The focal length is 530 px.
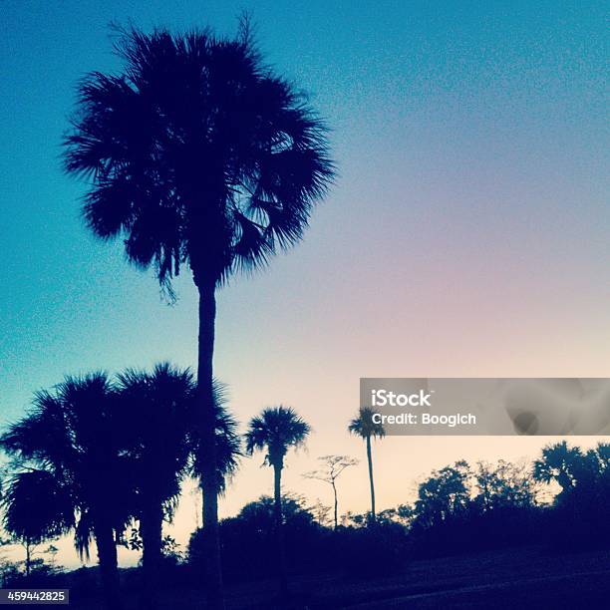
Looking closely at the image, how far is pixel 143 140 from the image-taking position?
10125 mm

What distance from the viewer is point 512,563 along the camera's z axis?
29.0 meters

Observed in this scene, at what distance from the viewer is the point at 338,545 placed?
44656mm

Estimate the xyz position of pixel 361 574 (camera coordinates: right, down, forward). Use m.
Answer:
(3.75, 17.95, 35.38)

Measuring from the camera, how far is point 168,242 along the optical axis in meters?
10.5

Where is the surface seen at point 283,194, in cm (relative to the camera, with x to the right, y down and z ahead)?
(-44, -227, 1094)

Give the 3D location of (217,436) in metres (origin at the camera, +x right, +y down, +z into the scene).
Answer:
(-2.28, 3.43, 13.92)

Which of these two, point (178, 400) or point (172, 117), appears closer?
point (172, 117)

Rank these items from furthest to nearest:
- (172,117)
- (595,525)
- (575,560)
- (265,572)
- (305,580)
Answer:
(265,572) → (305,580) → (595,525) → (575,560) → (172,117)

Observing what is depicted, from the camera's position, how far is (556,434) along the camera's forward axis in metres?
43.8

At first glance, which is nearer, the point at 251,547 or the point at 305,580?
the point at 305,580

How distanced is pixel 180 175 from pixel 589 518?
105 ft

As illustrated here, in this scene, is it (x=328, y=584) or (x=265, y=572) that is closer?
(x=328, y=584)

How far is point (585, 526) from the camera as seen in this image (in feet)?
102

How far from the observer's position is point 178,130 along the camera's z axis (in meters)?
10.2

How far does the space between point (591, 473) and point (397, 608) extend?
26308 mm

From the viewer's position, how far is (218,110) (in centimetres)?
1033

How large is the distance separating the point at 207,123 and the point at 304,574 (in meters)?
45.9

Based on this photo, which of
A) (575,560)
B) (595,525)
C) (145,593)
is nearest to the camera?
(145,593)

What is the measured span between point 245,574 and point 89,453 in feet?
128

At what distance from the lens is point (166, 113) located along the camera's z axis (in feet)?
33.3

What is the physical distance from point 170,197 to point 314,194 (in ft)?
9.49

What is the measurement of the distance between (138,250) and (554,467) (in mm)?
47371
